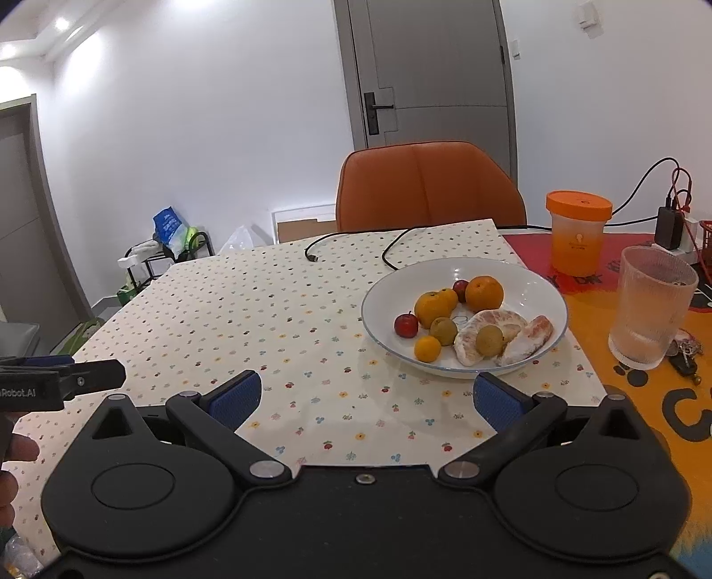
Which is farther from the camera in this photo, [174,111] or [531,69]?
[174,111]

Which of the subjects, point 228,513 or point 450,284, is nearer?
point 228,513

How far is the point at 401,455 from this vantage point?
8.63 inches

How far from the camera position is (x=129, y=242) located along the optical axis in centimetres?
199.5

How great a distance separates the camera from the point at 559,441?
75mm

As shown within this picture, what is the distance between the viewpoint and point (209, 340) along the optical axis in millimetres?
384

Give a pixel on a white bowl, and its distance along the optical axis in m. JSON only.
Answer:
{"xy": [525, 276], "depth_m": 0.351}

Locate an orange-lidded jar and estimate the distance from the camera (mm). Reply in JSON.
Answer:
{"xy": [577, 238], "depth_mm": 382}

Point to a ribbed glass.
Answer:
[651,307]

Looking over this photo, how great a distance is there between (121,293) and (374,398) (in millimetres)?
2381

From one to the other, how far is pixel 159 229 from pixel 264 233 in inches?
26.04

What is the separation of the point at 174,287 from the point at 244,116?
1.469 meters

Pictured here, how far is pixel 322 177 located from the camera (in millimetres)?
1750

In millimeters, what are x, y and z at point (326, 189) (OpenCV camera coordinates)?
(-216, -582, 1782)

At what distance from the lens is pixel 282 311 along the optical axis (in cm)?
42.2

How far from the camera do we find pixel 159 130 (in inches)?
63.86

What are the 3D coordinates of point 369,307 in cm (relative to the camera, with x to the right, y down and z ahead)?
(0.4, 1.3, 33.5)

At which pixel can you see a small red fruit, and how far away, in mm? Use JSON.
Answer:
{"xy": [405, 324], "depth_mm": 324}

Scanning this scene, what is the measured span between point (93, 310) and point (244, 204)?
5.836 feet

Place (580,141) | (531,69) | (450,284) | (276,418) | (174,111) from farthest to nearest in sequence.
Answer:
(174,111), (531,69), (580,141), (450,284), (276,418)

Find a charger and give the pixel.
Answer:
(670, 227)

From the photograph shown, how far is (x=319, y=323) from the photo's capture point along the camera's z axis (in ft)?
1.255
